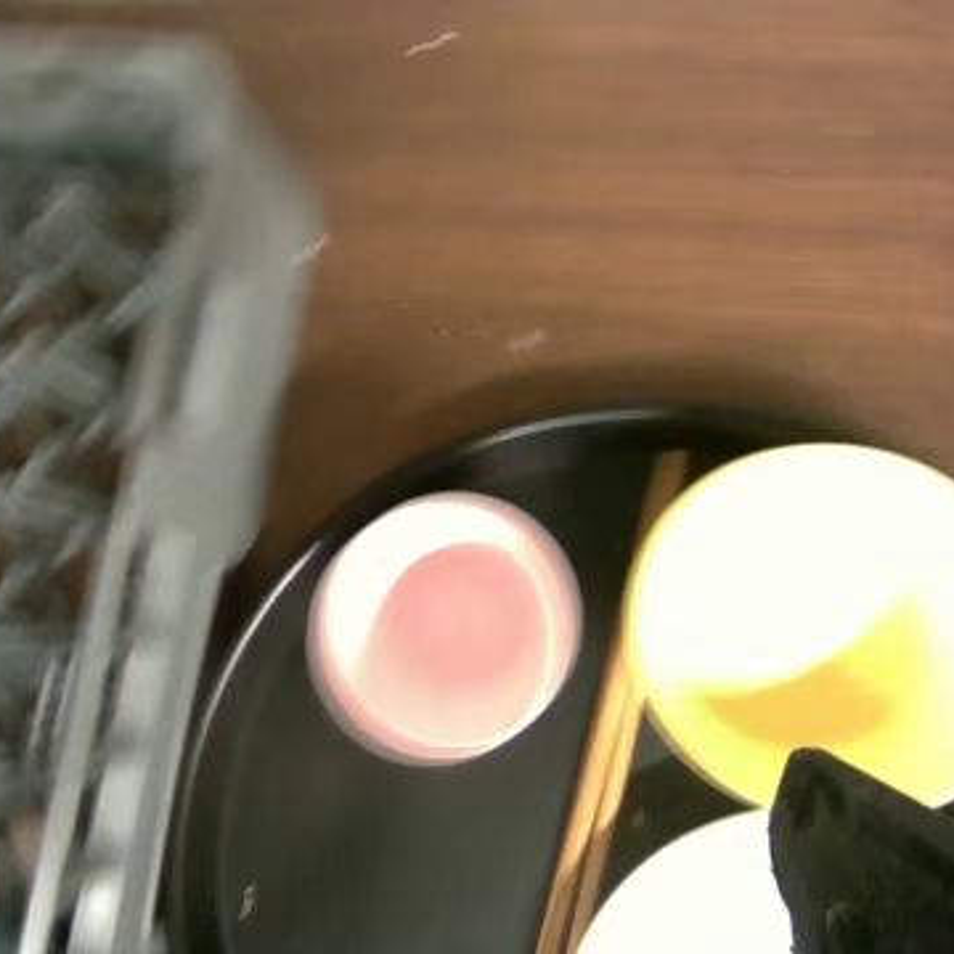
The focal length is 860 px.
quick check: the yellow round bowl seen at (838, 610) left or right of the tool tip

right

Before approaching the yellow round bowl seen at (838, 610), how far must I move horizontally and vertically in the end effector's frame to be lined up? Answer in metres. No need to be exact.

0.17 metres to the right and 0.10 metres down

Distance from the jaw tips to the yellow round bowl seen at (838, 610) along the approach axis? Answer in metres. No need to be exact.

0.19 metres

